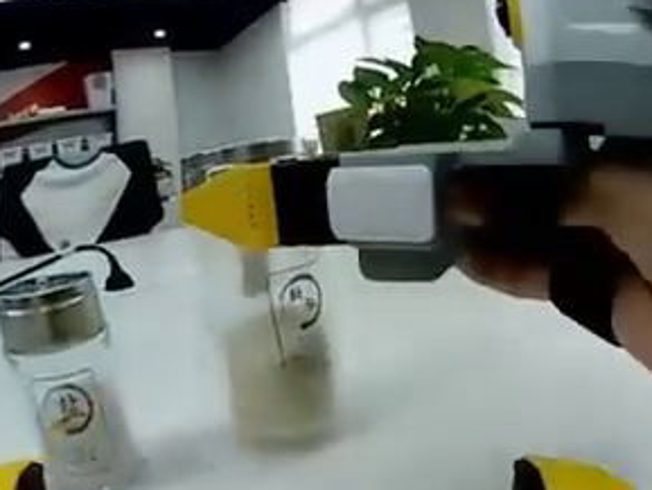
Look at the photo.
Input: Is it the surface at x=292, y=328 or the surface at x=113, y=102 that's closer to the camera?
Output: The surface at x=292, y=328
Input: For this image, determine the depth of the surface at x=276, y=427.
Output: 20.0cm
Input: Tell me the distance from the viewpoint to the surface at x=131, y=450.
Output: 17.8cm
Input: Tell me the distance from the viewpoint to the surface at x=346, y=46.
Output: 368.6cm
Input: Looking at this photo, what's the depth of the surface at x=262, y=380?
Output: 19.3cm
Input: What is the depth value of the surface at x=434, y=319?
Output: 35.0cm
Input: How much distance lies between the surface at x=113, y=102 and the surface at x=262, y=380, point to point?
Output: 537.0cm
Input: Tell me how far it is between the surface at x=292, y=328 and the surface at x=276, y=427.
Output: 4.9cm
